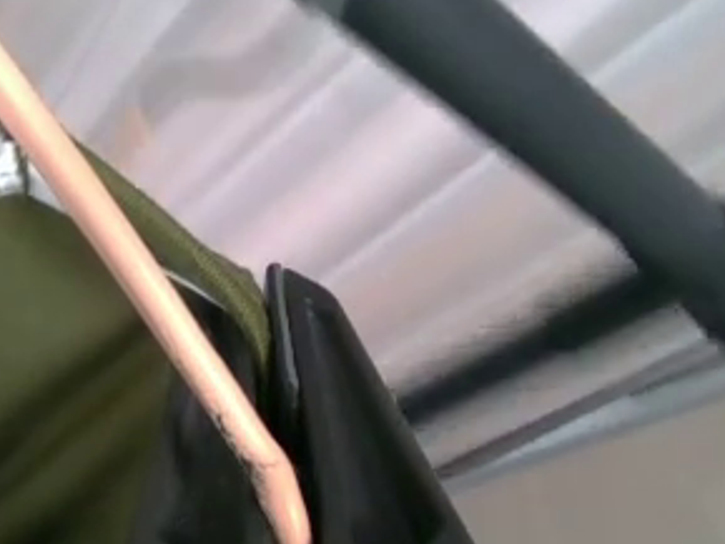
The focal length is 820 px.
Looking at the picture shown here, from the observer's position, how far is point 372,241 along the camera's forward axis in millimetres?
1100

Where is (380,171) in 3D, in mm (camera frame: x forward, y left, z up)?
(1017, -15, 121)

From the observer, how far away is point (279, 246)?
1101 mm

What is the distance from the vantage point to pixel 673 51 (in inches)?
36.15

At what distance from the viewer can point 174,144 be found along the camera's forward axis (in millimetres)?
947

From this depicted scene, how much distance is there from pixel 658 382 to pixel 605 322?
3.924ft

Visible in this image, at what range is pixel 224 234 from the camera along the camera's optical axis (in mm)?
1069

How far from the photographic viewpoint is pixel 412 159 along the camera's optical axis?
1004mm

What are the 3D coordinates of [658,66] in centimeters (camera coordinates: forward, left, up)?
(92.8, -29.5, 21.1)

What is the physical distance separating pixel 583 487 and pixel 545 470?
7.0 centimetres

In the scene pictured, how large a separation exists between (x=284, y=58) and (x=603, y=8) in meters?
0.314

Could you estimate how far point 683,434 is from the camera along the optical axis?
1303mm

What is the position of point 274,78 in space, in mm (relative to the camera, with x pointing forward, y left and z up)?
(896, 98, 210)

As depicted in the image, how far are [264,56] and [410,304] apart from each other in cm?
47.1

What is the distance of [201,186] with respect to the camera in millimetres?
1005

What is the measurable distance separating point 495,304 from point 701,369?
0.376 m

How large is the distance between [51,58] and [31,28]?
40 mm

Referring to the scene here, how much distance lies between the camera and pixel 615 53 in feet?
2.976
